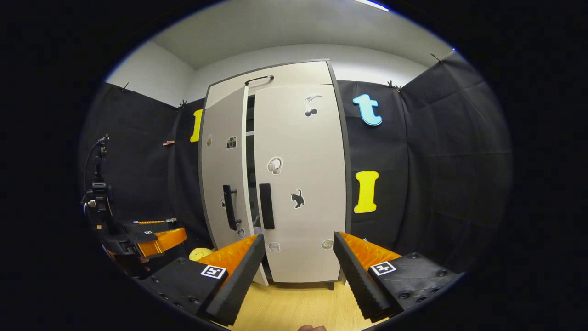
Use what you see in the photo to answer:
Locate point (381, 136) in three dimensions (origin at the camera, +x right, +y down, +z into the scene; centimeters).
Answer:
(60.4, -25.7, 88.7)

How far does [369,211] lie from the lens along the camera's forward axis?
0.914 m

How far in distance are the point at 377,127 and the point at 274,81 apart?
2.601ft

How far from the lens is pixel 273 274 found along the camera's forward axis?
43.7cm

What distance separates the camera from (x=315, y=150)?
1.358ft

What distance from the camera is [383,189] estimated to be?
89.7 cm

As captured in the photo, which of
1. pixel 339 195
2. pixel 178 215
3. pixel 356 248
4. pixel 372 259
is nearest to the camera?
pixel 372 259

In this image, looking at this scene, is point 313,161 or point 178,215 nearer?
point 313,161

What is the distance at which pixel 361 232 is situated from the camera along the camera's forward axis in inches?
36.22

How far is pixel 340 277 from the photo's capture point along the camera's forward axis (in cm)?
40.8

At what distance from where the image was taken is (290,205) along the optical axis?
424mm

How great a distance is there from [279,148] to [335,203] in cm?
24.5

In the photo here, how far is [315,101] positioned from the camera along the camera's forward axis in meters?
0.415

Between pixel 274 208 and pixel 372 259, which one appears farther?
pixel 274 208

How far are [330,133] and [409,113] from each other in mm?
931

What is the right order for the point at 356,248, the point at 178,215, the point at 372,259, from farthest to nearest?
the point at 178,215 > the point at 356,248 > the point at 372,259

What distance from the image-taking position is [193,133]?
2.869ft

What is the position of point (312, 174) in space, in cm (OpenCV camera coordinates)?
(4.9, 1.6, 41.5)

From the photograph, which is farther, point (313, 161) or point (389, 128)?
point (389, 128)

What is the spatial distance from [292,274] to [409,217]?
0.943 m

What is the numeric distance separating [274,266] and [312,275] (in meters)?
0.151

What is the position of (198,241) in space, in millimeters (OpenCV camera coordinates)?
(-789, 670, 869)

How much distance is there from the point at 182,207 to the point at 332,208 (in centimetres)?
110.2
